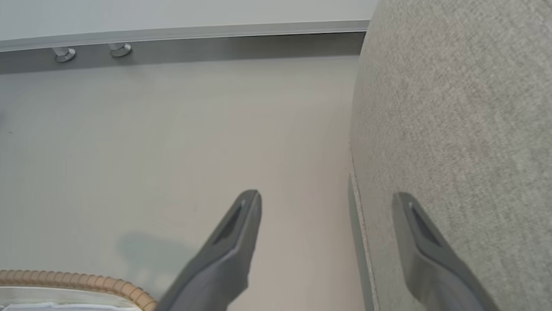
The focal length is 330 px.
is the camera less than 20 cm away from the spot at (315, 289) no
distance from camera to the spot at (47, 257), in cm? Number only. 42.7
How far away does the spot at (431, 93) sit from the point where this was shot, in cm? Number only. 14.6
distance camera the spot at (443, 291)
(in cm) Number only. 6.7
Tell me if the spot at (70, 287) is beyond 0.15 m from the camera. yes
